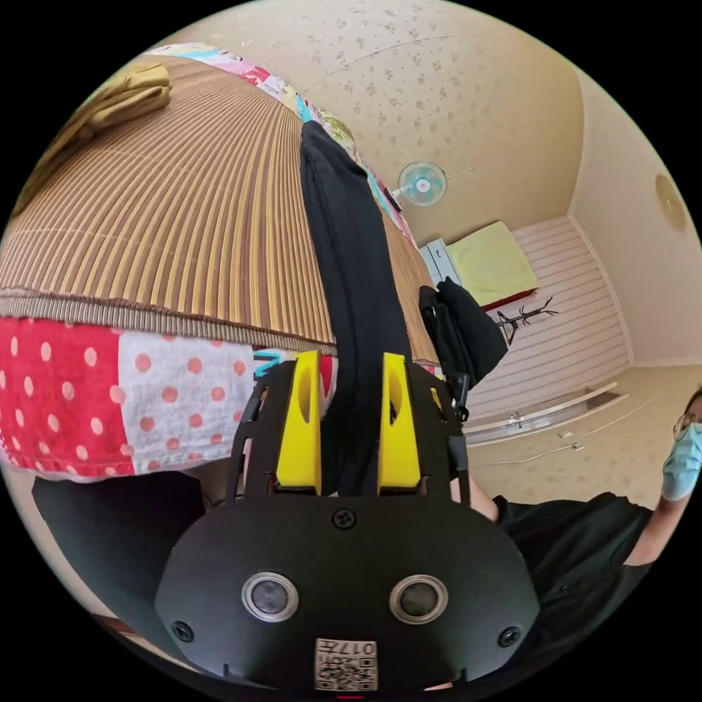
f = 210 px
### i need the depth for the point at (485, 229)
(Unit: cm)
194.3 cm.

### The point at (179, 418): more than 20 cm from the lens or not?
No.

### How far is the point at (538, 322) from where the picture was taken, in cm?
190.2 cm.

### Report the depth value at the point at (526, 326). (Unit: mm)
1985 mm.

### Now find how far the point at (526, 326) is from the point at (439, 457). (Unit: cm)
282.5 cm.

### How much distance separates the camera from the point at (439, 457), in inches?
2.7 in.

